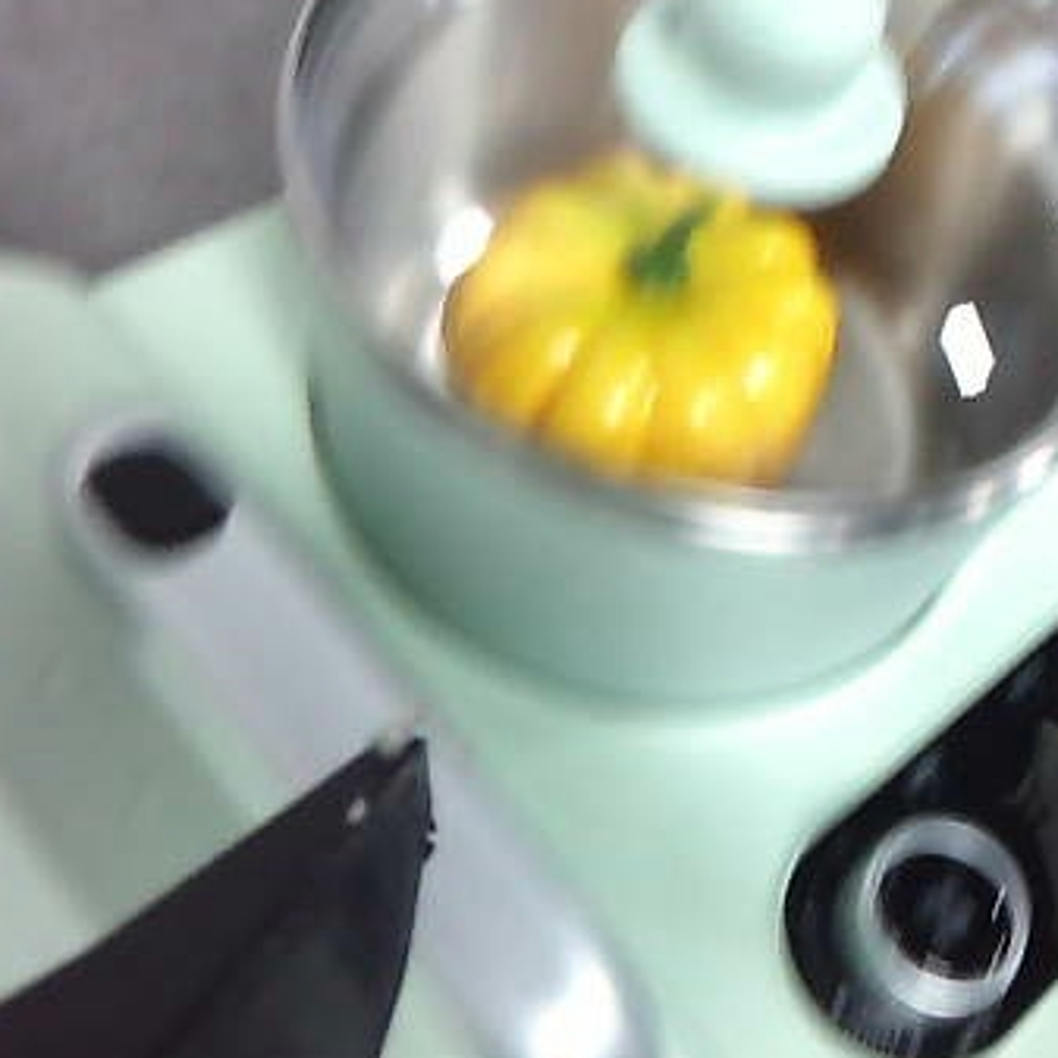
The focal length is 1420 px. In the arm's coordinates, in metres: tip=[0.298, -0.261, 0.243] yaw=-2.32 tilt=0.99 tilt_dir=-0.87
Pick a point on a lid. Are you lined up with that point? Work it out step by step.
Lid: at (767, 54)
Where the gripper would land if lowered straight down: (630, 1033)
Offset right in the image ≈ 0.009 m
Offset up in the image ≈ 0.130 m
Image right, in the arm's axes = (cos(yaw), sin(yaw)) = (cos(-2.32), sin(-2.32)) = (-0.681, -0.732)
Image up, in the arm's axes = (-sin(yaw), cos(yaw)) = (0.732, -0.681)
Move = offset right · image right + offset up · image up = 0.009 · (-0.681, -0.732) + 0.130 · (0.732, -0.681) = (0.089, -0.095) m
Target = tip + move = (0.298, -0.261) + (0.089, -0.095) = (0.387, -0.356) m
Length of the move = √(0.089² + (-0.095)²) = 0.130 m
Lined up (within 0.02 m)? 0.130 ≥ 0.02, so no
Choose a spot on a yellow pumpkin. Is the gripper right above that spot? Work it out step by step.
Yellow pumpkin: at (645, 318)
Where the gripper would land if lowered straight down: (630, 1033)
Offset right in the image ≈ -0.002 m
Offset up in the image ≈ 0.133 m
Image right, in the arm's axes = (cos(yaw), sin(yaw)) = (cos(-2.32), sin(-2.32)) = (-0.681, -0.732)
Image up, in the arm's axes = (-sin(yaw), cos(yaw)) = (0.732, -0.681)
Move = offset right · image right + offset up · image up = -0.002 · (-0.681, -0.732) + 0.133 · (0.732, -0.681) = (0.099, -0.089) m
Target = tip + move = (0.298, -0.261) + (0.099, -0.089) = (0.397, -0.350) m
Length of the move = √(0.099² + (-0.089)²) = 0.133 m
Lined up (within 0.02 m)? 0.133 ≥ 0.02, so no
